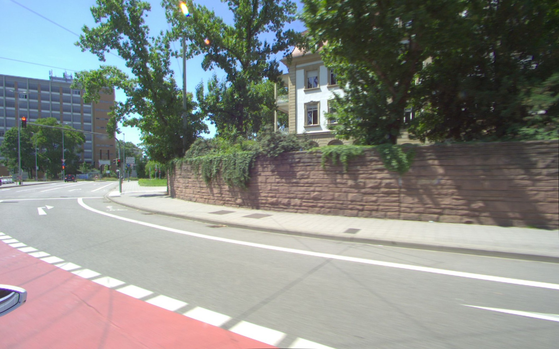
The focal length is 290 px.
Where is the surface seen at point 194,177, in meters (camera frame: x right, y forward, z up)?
(-4.89, 16.38, 0.15)

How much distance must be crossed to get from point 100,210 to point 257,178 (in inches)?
313

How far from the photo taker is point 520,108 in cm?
958

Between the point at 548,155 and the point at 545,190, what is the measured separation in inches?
36.7

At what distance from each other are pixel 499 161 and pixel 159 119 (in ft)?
70.9

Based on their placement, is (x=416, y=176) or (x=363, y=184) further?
(x=363, y=184)

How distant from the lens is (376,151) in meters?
9.88

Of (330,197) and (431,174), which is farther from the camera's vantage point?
(330,197)

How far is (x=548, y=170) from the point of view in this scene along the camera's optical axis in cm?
777

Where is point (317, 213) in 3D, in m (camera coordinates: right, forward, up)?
(1.46, 11.02, -1.26)

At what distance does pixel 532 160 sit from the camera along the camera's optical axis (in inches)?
312

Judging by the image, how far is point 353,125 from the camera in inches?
578

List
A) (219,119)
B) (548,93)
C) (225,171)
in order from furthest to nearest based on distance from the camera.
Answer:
(219,119), (225,171), (548,93)

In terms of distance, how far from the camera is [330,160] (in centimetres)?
1073

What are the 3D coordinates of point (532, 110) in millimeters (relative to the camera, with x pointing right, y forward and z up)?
(8417, 9521, 2207)

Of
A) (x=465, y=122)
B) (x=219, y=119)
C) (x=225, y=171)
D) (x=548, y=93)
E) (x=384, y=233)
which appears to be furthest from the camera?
(x=219, y=119)

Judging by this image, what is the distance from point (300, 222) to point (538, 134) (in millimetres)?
7839

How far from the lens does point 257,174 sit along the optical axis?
12.6 meters

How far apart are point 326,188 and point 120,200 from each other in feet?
46.1

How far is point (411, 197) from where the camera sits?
939cm

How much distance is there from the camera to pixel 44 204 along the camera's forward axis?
1593cm

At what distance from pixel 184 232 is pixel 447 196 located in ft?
26.6
